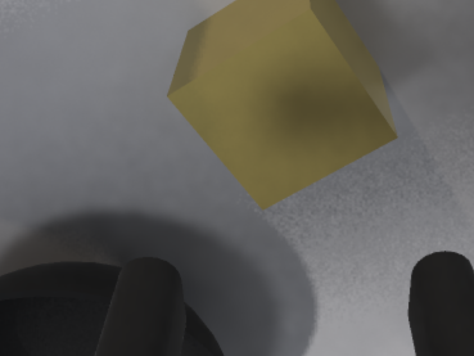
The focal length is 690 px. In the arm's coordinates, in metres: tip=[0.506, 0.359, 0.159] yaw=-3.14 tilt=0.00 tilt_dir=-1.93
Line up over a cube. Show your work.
Cube: pixel (281, 86)
Spot straight below the gripper: (293, 110)
Gap right in the image: about -0.003 m
Gap up in the image: about 0.008 m
Image right, in the arm's axes = (cos(yaw), sin(yaw)) = (cos(-3.14), sin(-3.14)) = (-1.000, -0.002)
Image up, in the arm's axes = (-sin(yaw), cos(yaw)) = (0.002, -1.000)
Move = gap right * image right + gap up * image up = -0.003 * (-1.000, -0.002) + 0.008 * (0.002, -1.000) = (0.003, -0.008) m
Goal = tip + move = (0.506, 0.359) + (0.003, -0.008) = (0.509, 0.351) m
Length of the move = sqrt(0.003^2 + (-0.008)^2) = 0.009 m
Lined up before the move (within 0.02 m)? 0.009 < 0.02, so yes
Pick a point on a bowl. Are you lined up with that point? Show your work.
Bowl: pixel (39, 347)
Spot straight below the gripper: (293, 110)
Gap right in the image: about -0.112 m
Gap up in the image: about -0.141 m
Image right, in the arm's axes = (cos(yaw), sin(yaw)) = (cos(-3.14), sin(-3.14)) = (-1.000, -0.002)
Image up, in the arm's axes = (-sin(yaw), cos(yaw)) = (0.002, -1.000)
Move = gap right * image right + gap up * image up = -0.112 * (-1.000, -0.002) + (-0.141) * (0.002, -1.000) = (0.112, 0.141) m
Goal = tip + move = (0.506, 0.359) + (0.112, 0.141) = (0.618, 0.500) m
Length of the move = sqrt(0.112^2 + 0.141^2) = 0.180 m
Lined up (within 0.02 m)? 0.180 >= 0.02, so no
